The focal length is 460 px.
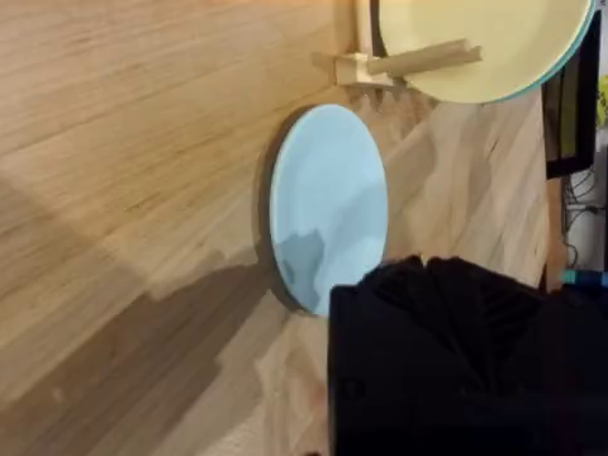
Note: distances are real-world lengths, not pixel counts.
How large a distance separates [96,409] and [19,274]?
2.02 inches

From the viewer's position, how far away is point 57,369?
141 millimetres

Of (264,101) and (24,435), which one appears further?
(264,101)

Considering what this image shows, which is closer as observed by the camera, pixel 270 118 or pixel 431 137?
pixel 270 118

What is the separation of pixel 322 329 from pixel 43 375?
0.483 ft

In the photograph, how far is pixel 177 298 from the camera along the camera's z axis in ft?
0.579

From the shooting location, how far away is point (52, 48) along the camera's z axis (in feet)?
0.456

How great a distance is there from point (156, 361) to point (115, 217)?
0.180ft

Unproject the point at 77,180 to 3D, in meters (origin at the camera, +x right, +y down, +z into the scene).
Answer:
(-0.070, -0.015, 0.146)

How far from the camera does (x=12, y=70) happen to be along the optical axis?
5.15 inches

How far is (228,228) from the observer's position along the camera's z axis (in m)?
0.197

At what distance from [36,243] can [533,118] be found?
2.547 ft

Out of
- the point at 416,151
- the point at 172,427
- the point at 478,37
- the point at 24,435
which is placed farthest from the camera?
the point at 416,151

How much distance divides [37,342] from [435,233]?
1.060 feet

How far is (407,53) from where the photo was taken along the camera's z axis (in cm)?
25.1

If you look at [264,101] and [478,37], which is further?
[478,37]

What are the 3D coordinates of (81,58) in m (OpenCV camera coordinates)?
(-0.069, -0.053, 0.146)

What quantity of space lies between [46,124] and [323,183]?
0.139 m

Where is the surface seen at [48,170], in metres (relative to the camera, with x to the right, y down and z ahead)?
(-0.075, -0.017, 0.139)

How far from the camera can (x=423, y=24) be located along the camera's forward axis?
0.272 meters

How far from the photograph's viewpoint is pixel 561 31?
0.790 feet

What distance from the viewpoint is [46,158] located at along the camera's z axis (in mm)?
138

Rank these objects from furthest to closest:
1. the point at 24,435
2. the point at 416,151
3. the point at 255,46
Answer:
1. the point at 416,151
2. the point at 255,46
3. the point at 24,435
